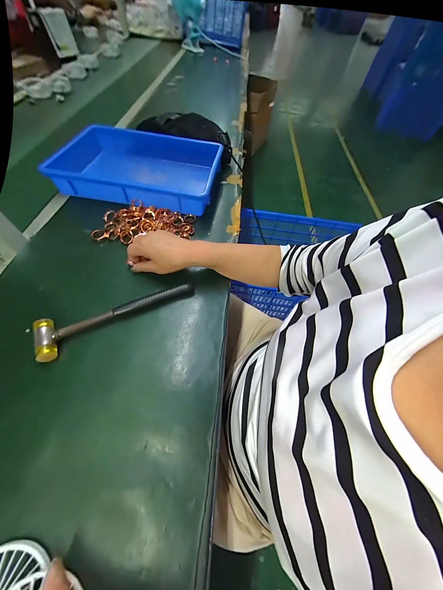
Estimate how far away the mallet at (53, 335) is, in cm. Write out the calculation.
Edges: (32, 330), (193, 290)
Actual size ≈ 27.0 cm
Apparent size = sqrt((193 - 32)^2 + (330 - 290)^2) = 166 px
Focal length ≈ 200 px
Distance = focal length * actual size / apparent size = 200 * 27.0 / 166 = 32.5 cm
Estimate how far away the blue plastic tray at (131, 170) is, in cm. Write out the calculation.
Edges: (38, 166), (211, 193)
Actual size ≈ 44.5 cm
Apparent size = sqrt((211 - 38)^2 + (193 - 166)^2) = 175 px
Distance = focal length * actual size / apparent size = 200 * 44.5 / 175 = 50.9 cm
